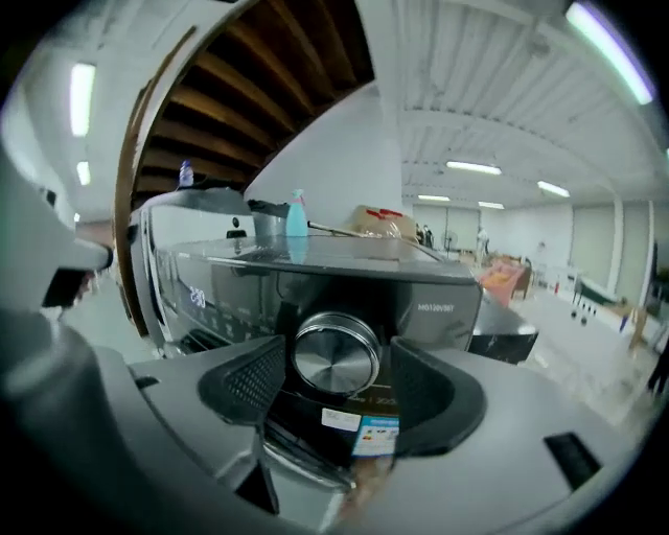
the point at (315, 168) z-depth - 1528 mm
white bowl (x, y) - no white bowl in this image
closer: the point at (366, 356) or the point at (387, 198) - the point at (366, 356)
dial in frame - yes
